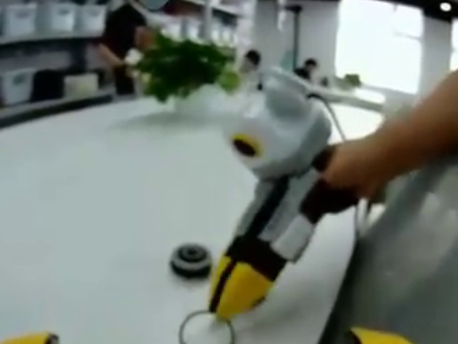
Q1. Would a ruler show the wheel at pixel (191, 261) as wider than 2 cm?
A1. yes

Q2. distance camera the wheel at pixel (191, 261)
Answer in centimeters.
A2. 29.2

